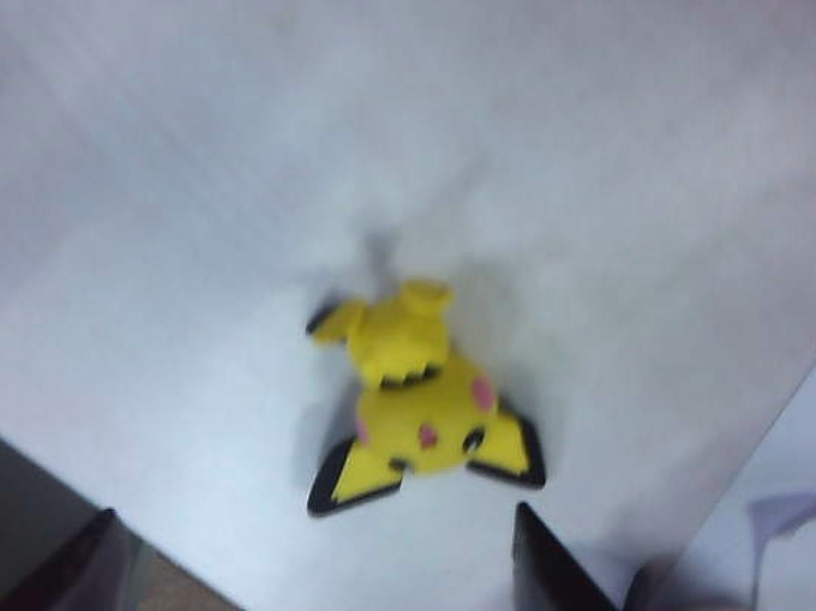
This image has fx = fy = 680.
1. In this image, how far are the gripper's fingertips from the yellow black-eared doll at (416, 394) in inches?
The yellow black-eared doll at (416, 394) is located 2.4 inches from the end effector's fingertips.
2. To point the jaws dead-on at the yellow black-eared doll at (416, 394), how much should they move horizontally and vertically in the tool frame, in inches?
The in-plane displacement from the gripper axis to the yellow black-eared doll at (416, 394) amounts to 0.6 inches to the right and 1.0 inches down.
